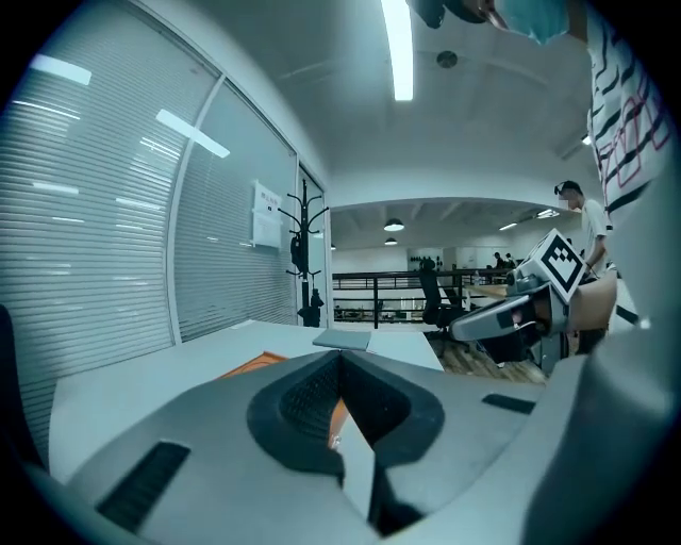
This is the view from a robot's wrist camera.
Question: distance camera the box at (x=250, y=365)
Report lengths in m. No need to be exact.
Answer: 0.34 m, roughly.

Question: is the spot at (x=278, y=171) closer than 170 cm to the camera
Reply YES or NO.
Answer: YES.

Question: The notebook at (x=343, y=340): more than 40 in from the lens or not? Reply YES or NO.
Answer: NO.

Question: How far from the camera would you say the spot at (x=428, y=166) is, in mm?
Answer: Roughly 2189 mm from the viewpoint.

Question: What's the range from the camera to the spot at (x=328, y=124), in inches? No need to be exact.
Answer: About 88 in from the camera.

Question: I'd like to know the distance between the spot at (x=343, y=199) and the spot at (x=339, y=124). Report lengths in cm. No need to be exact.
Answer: approx 143 cm

